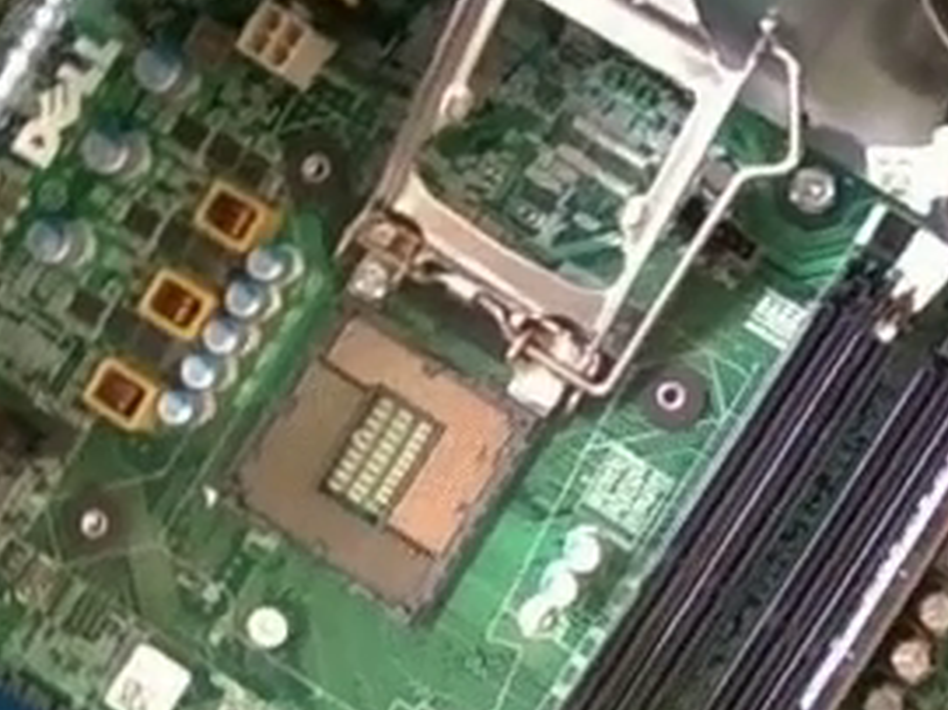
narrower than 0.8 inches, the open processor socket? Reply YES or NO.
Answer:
NO
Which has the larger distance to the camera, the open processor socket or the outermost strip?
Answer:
open processor socket
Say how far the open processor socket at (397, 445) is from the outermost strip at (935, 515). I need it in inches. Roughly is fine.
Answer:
4
